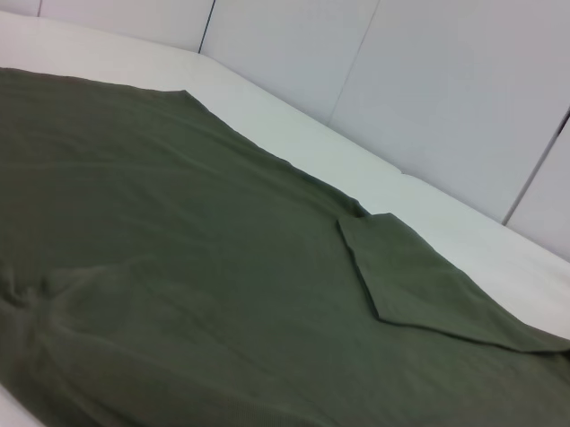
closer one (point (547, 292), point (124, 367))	point (124, 367)
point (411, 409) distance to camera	34.7 cm
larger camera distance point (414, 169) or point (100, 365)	point (414, 169)
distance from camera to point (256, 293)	40.0 cm
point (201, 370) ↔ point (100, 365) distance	5.5 cm
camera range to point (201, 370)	30.4 cm
